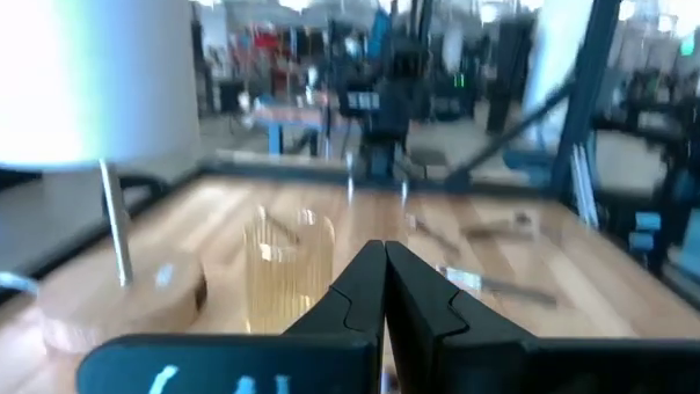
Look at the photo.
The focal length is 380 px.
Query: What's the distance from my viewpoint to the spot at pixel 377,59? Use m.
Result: ~0.574m
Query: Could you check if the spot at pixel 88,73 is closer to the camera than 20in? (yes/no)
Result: yes
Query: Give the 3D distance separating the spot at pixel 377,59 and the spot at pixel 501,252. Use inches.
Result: ~13.4in
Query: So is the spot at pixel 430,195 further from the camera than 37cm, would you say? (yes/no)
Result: yes
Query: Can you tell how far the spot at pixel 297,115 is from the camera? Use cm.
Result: ~176.6cm
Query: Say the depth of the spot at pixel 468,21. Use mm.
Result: ~3205mm
